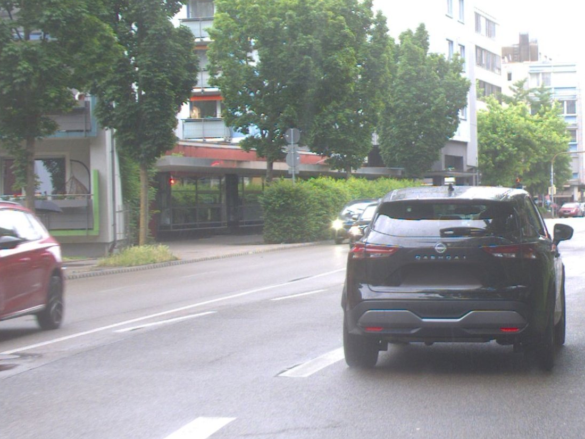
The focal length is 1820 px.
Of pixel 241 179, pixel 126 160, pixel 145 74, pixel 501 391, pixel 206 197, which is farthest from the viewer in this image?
pixel 206 197

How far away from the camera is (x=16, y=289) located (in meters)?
19.7

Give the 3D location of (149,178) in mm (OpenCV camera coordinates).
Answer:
(-4501, -1283, 57756)

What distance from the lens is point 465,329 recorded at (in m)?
14.6

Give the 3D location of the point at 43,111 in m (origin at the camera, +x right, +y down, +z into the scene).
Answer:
(-5.67, -2.44, 41.74)

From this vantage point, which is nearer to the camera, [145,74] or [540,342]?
[540,342]

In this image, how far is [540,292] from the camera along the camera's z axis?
14.7 m

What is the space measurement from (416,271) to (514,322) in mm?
905

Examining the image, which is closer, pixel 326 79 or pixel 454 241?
pixel 454 241

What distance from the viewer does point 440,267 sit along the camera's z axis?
1473 centimetres

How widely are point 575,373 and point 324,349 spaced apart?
344 centimetres

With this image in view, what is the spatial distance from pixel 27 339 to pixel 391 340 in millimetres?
5894

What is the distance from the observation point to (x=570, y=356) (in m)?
17.1

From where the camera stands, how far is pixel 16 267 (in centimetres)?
1971

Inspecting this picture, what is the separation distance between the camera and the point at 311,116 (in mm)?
66916

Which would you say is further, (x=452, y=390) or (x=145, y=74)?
(x=145, y=74)

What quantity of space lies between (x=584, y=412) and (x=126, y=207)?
40.9m

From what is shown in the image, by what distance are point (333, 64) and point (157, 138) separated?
21.3 metres

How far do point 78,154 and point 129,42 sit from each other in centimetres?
1256

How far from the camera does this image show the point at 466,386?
14.5 meters

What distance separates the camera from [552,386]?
14460 mm

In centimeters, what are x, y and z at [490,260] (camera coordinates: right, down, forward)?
(160, 33, 1469)

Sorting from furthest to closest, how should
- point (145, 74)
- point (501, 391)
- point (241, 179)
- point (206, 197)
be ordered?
point (206, 197) > point (241, 179) > point (145, 74) > point (501, 391)
